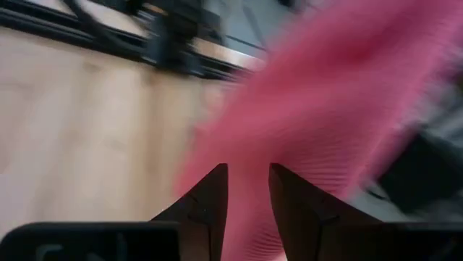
1. Which way and how far, horizontally and vertically, to line the fingers up with the pink cloth at (312, 113) in centimetres? A rough figure will do.
3 centimetres right / 2 centimetres up
2. How far forward along the gripper's axis does the pink cloth at (312, 113) sit relative to the gripper's fingertips in centimetres? A rough figure will do.
Approximately 2 centimetres
